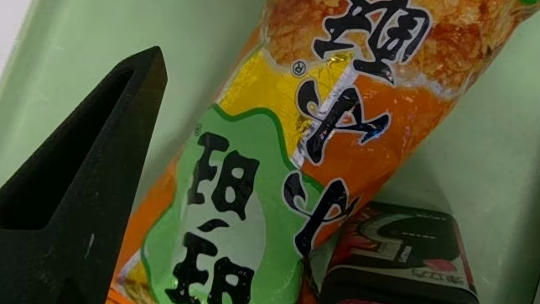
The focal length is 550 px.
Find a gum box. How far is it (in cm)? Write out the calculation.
Pixel: (399, 294)
Edge pixels: (319, 288), (476, 293)
Apparent size = √((476 − 319)² + (293 − 288)²) = 157 px
Physical size ≈ 4.0 cm
Distance from the camera = focal length × physical size ÷ apparent size = 550 × 4.0 ÷ 157 = 14.0 cm
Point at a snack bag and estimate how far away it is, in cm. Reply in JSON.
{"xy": [373, 34], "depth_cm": 15.3}
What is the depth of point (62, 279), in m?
0.071
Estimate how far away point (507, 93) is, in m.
0.205
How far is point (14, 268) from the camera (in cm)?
6.6
